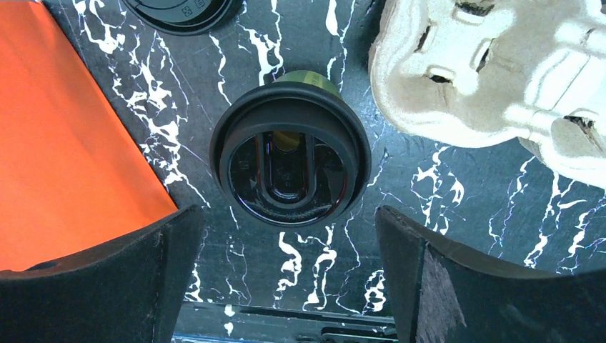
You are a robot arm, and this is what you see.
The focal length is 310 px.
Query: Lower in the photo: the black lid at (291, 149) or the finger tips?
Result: In the photo, the finger tips appear lower than the black lid at (291, 149).
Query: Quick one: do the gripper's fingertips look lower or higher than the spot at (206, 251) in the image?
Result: In the image, the gripper's fingertips appear higher than the spot at (206, 251).
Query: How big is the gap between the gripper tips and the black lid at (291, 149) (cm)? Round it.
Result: The black lid at (291, 149) sits 3 centimetres from the gripper's fingertips.
